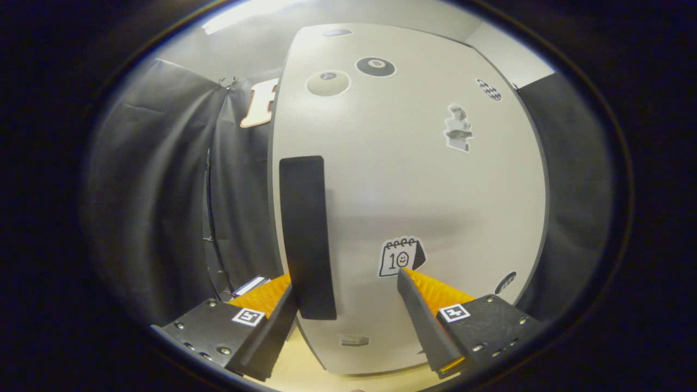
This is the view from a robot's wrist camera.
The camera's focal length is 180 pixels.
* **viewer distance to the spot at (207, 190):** 63.9cm
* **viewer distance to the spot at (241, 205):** 66.0cm
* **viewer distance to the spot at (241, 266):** 67.1cm
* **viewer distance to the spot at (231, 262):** 66.8cm
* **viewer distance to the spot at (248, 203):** 66.1cm
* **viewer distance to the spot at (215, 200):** 65.2cm
